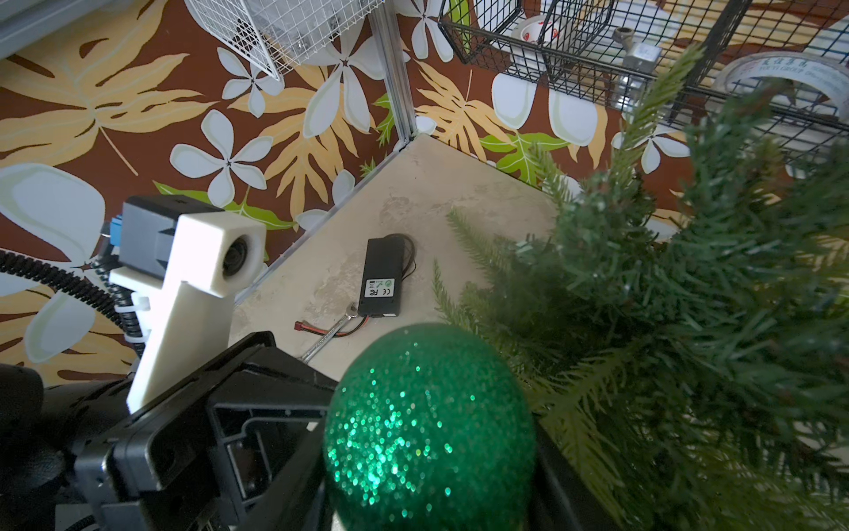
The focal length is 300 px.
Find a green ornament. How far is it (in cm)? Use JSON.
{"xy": [431, 441], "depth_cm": 6.2}
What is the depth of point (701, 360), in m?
0.113
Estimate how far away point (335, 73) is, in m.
0.556
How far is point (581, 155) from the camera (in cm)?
49.0
